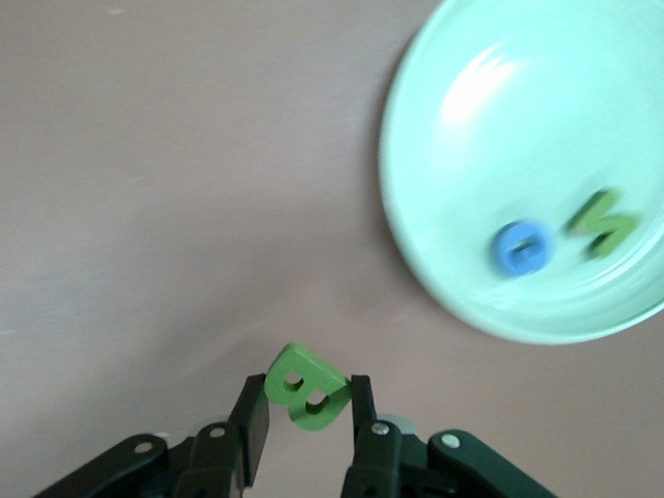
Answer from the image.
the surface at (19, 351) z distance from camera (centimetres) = 22.1
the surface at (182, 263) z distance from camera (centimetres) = 22.0
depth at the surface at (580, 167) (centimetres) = 22.4
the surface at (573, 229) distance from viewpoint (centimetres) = 22.7
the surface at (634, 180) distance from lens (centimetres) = 22.7
